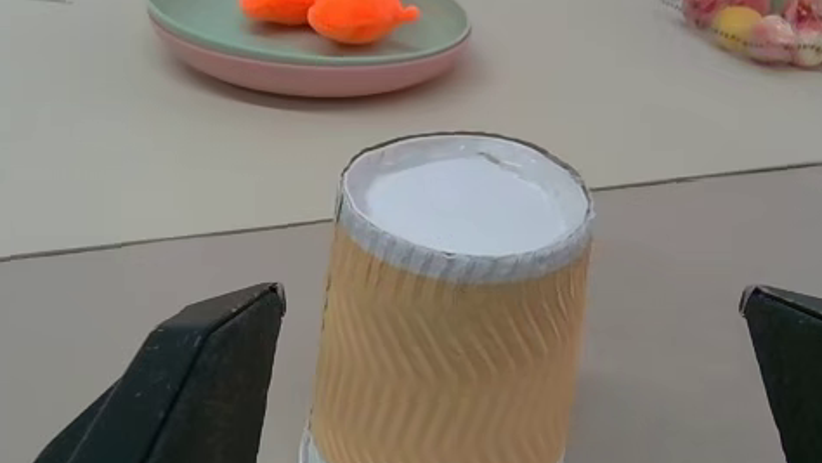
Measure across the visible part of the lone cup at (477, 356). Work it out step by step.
Physical span ≈ 6.3 cm
Opposite edges: (319, 334), (577, 370)
Span in the image = √((577 − 319)² + (370 − 334)²) = 260 px
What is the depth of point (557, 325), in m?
0.152
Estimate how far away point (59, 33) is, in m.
0.416
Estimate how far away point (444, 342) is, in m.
0.141
